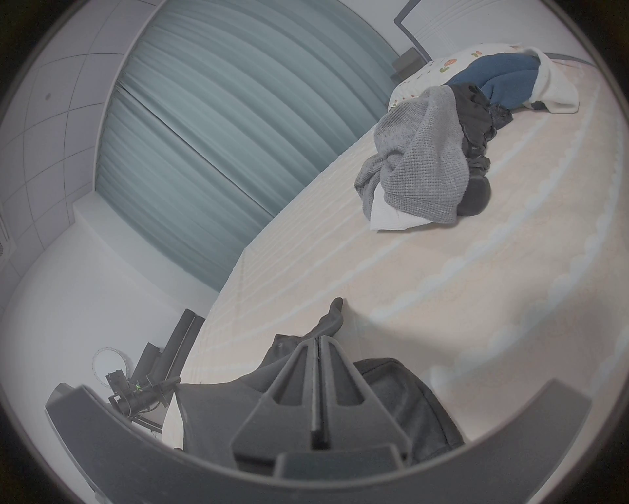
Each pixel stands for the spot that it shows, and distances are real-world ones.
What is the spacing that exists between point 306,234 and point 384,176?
31.8cm

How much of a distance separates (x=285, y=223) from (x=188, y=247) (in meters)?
1.726

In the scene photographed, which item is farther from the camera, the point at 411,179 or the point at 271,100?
the point at 271,100

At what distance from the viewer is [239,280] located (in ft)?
2.528

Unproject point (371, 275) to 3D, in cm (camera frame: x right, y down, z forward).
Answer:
(7.2, 3.0, 20.8)

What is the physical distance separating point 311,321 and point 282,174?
1323 mm

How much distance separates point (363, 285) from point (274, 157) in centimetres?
134.3

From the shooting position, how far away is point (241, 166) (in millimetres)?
1268

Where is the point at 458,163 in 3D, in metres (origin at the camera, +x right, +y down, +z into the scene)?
(0.147, -0.090, 0.128)

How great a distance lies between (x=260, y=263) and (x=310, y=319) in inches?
18.54

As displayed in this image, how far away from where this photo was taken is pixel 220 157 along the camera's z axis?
1213 mm

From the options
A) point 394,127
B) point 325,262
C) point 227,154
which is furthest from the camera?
point 227,154

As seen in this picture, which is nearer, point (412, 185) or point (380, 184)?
point (412, 185)

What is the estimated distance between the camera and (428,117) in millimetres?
130

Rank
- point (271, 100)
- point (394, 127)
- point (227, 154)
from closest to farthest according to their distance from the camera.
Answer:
point (394, 127)
point (271, 100)
point (227, 154)

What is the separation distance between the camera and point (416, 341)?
0.395ft

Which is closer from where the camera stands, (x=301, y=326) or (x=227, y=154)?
(x=301, y=326)

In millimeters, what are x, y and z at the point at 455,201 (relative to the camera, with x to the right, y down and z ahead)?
(140, -50, 135)

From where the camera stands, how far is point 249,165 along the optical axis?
1.262 meters

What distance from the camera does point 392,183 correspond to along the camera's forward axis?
16.3 cm

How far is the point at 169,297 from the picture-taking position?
5.432 ft

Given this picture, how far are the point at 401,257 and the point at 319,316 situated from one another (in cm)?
13.5

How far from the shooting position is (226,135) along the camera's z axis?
3.602ft
